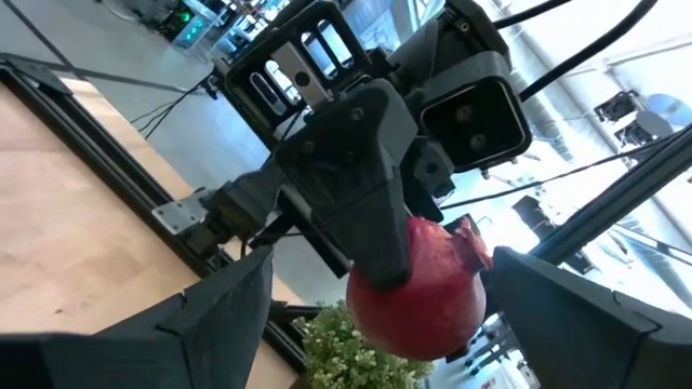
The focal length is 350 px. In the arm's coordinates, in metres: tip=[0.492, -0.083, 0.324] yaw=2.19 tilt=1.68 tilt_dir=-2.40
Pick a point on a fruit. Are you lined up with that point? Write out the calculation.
Fruit: pixel (416, 292)
Going straight down, the gripper lands at: (381, 259)
Gap right in the image ≈ 0.014 m
Gap up in the image ≈ -0.004 m
Image right, in the arm's axes = (cos(yaw), sin(yaw)) = (cos(2.19), sin(2.19)) = (-0.580, 0.814)
Image up, in the arm's axes = (-sin(yaw), cos(yaw)) = (-0.814, -0.580)
Move = gap right × image right + gap up × image up = 0.014 × (-0.580, 0.814) + (-0.004) × (-0.814, -0.580) = (-0.005, 0.014) m
Goal = tip + move = (0.492, -0.083) + (-0.005, 0.014) = (0.487, -0.069) m
Distance to move = √((-0.005)² + 0.014²) = 0.015 m
Lined up (within 0.02 m)? 0.015 < 0.02, so yes
